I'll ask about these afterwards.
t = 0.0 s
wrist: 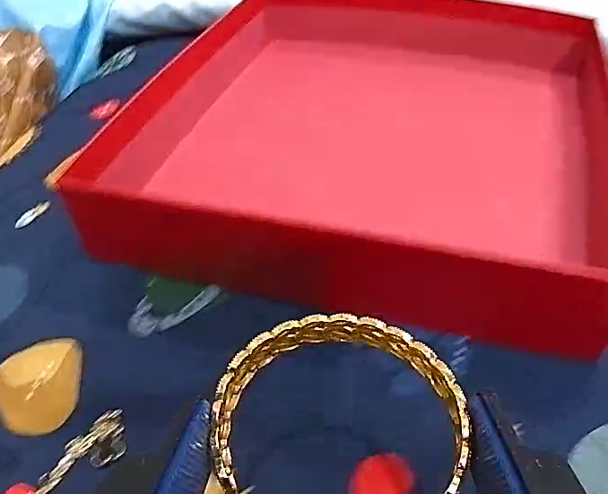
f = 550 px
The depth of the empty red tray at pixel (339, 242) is 20 centimetres.
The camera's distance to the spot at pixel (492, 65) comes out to 36 centimetres.
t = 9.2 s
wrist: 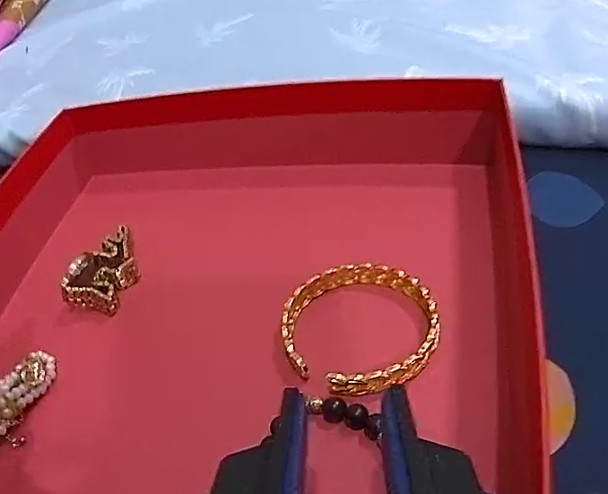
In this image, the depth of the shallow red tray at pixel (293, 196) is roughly 27 centimetres.
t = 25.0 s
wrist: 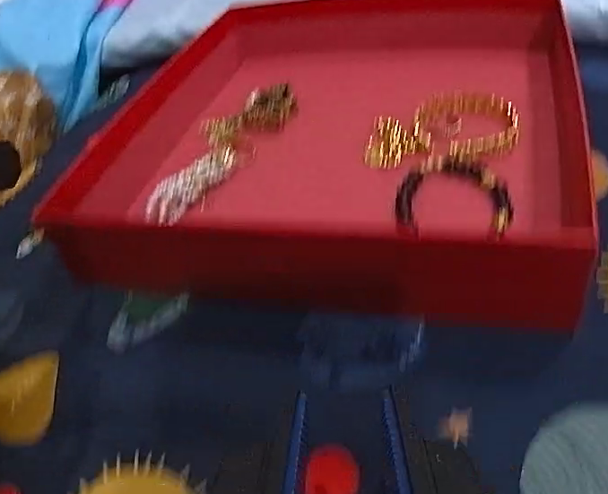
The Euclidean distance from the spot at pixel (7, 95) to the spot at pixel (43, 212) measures 25 centimetres.
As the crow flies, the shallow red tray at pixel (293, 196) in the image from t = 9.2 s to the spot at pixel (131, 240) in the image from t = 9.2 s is 8 centimetres.
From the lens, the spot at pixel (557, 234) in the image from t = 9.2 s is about 23 centimetres away.
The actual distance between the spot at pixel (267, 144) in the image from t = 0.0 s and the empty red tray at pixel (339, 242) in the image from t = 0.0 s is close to 14 centimetres.
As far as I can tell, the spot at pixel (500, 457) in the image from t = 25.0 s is 17 centimetres from the camera.
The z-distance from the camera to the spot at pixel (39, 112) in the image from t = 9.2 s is 33 centimetres.
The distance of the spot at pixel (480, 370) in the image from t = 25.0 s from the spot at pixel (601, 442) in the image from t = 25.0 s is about 5 centimetres.
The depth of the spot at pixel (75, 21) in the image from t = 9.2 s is 44 centimetres.
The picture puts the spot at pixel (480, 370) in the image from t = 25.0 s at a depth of 19 centimetres.
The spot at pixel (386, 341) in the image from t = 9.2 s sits 20 centimetres from the camera.
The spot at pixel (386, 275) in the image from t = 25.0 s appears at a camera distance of 20 centimetres.
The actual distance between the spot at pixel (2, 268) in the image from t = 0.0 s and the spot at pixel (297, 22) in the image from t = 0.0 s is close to 27 centimetres.
